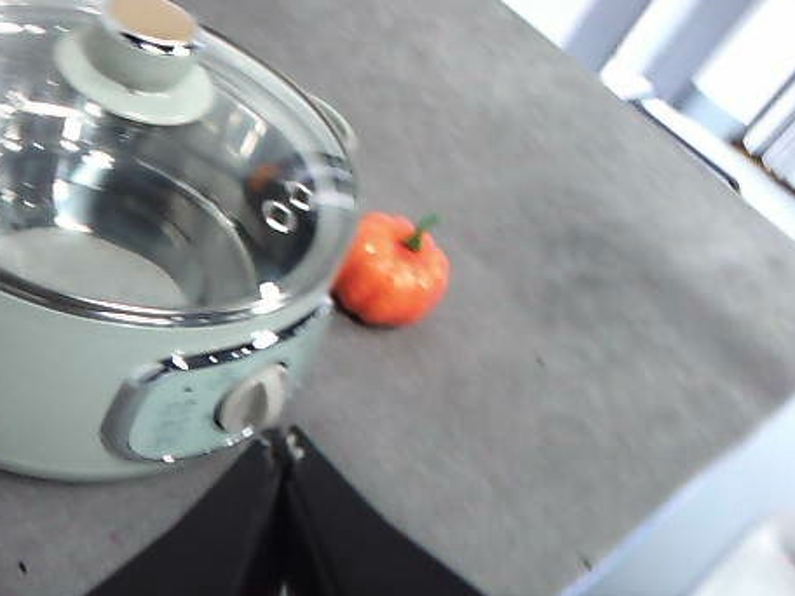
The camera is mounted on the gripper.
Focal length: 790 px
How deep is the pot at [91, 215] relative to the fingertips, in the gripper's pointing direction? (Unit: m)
roughly 0.37 metres
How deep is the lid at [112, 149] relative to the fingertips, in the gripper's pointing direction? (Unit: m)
roughly 0.35 metres
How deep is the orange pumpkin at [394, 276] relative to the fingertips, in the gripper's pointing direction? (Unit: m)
roughly 0.38 metres
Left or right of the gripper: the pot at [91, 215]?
left
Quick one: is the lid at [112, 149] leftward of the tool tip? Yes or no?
yes
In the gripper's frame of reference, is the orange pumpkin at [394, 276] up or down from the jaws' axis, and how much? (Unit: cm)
down: 10 centimetres
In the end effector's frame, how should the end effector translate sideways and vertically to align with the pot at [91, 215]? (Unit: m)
left: 0.12 metres; down: 0.06 metres
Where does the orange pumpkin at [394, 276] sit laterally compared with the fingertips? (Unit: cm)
right: 8 centimetres
